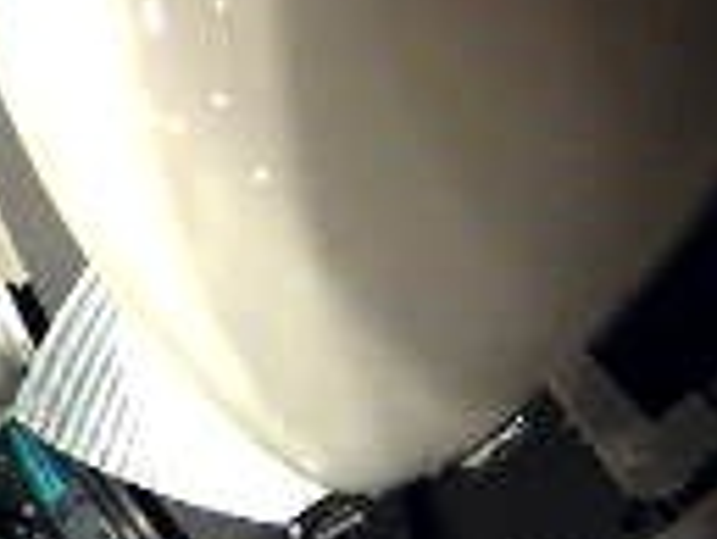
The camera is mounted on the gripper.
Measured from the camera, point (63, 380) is 24.3 centimeters away.
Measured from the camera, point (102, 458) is 24.4 centimeters away.
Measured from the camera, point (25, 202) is 33.7 centimeters away.
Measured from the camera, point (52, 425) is 22.5 centimeters away.
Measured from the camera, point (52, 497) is 41.9 centimeters away.
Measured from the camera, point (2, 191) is 34.7 centimeters away.
